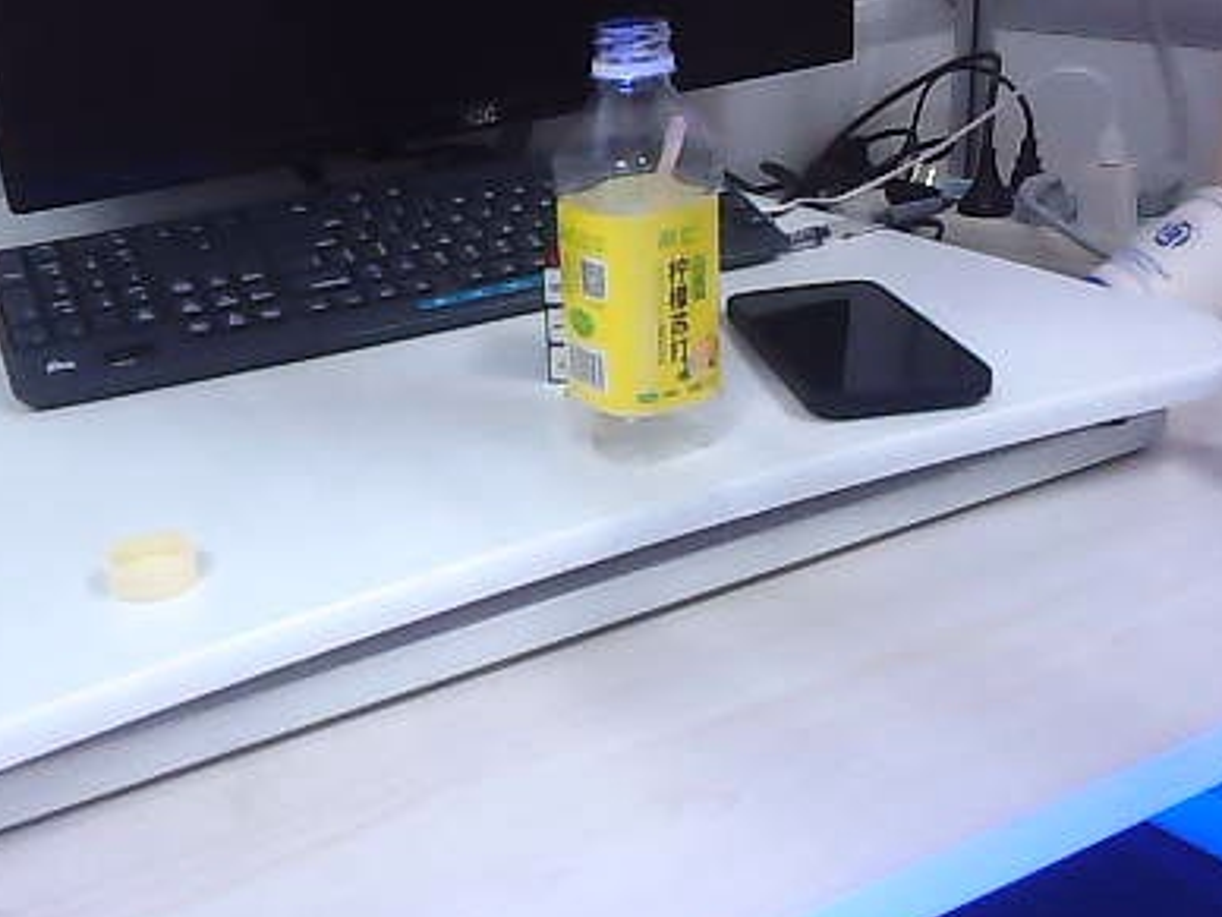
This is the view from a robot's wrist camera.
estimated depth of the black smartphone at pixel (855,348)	66.8 cm
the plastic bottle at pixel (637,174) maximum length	17.5 cm
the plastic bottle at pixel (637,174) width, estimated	6.3 cm
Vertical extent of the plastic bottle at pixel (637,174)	16.6 cm
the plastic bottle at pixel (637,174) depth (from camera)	55.2 cm
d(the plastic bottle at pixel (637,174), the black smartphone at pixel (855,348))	17.3 cm
